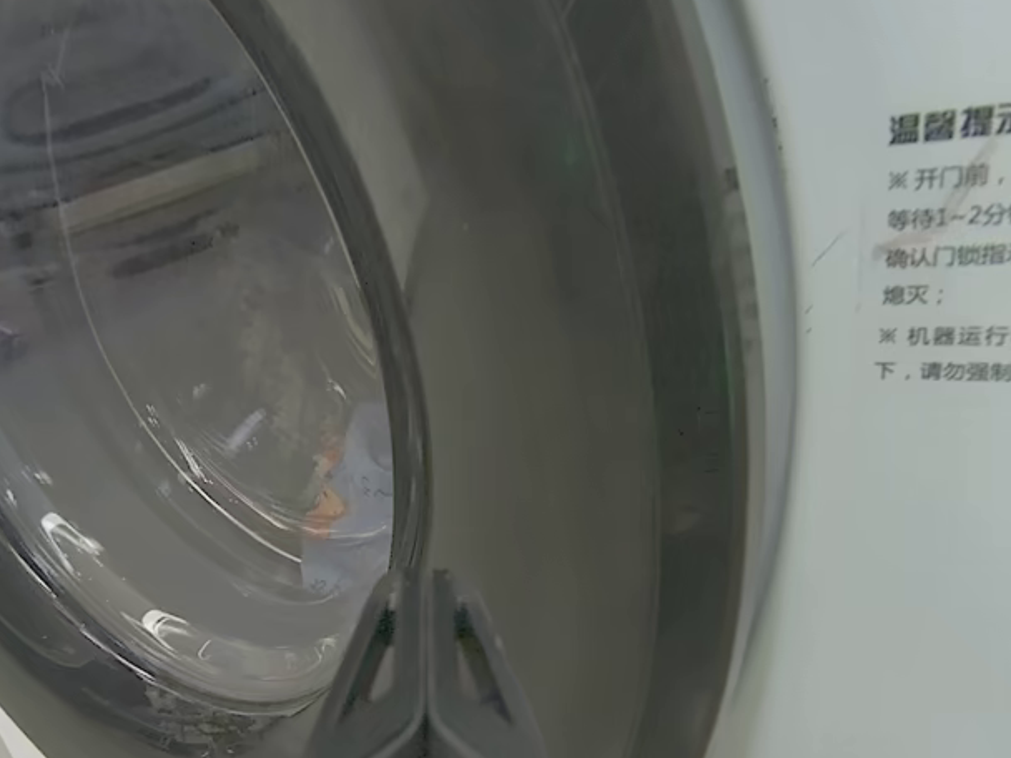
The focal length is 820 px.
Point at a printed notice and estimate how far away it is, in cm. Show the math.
Location: (993, 233)
Endpoints: (982, 385), (1006, 100)
Size in the image = sqrt((1006 - 982)^2 + (385 - 100)^2) = 286 px
Physical size: about 3.9 cm
Distance from the camera = focal length * physical size / size in the image = 820 * 3.9 / 286 = 11.2 cm
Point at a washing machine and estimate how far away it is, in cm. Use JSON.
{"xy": [699, 308], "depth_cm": 11.5}
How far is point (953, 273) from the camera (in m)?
0.115
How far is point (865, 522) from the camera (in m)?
0.134
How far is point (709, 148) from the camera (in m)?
0.106
